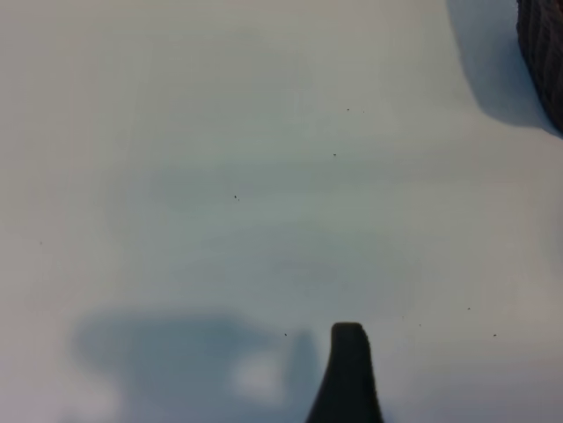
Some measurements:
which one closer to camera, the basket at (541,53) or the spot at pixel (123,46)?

the basket at (541,53)

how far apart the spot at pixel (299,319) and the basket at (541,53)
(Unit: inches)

around 10.9 inches

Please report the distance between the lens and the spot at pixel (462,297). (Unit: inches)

around 11.5 inches

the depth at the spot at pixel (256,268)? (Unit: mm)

around 307 millimeters

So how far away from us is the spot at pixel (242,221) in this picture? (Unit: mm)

around 325 millimeters

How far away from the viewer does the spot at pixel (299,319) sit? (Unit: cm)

around 29.0 centimeters

